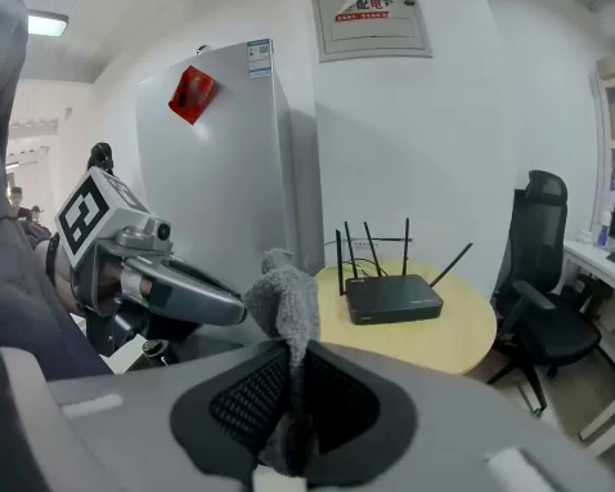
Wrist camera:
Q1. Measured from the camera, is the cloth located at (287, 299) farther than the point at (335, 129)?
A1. No

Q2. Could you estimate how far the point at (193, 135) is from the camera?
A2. 49.4 centimeters

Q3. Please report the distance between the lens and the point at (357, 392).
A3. 6.5 centimeters

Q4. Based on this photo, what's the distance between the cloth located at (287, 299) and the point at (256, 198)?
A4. 51.1 centimeters

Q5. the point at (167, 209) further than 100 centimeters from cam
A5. No

